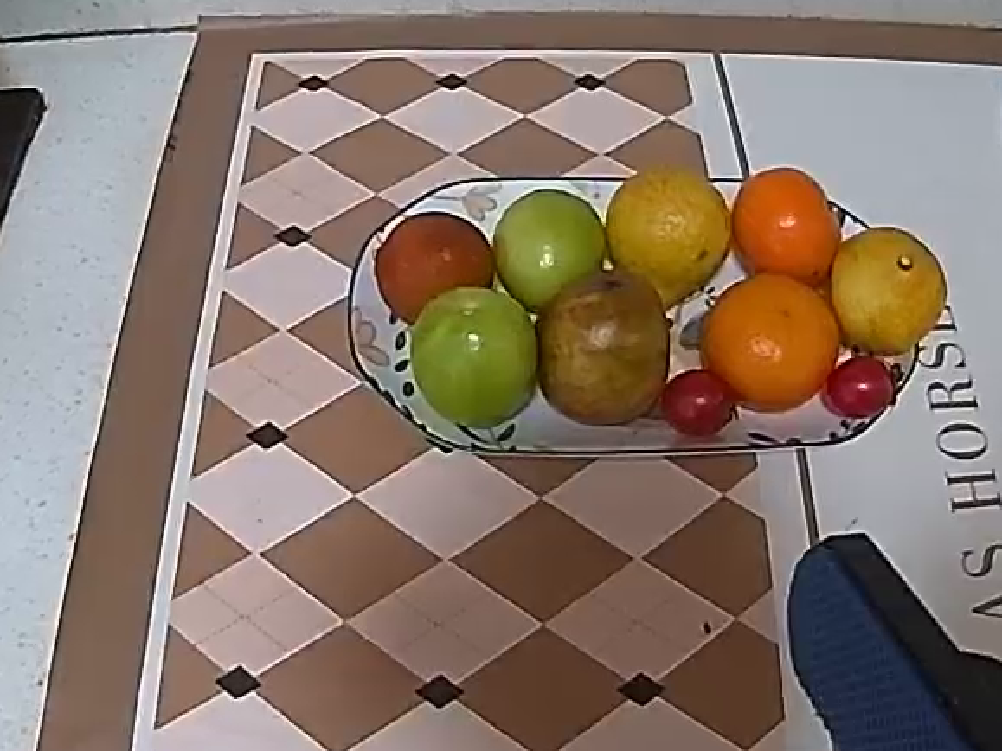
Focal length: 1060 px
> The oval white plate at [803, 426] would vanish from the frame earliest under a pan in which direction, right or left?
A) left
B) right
A) left
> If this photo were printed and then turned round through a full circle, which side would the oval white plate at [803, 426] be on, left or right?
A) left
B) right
B) right
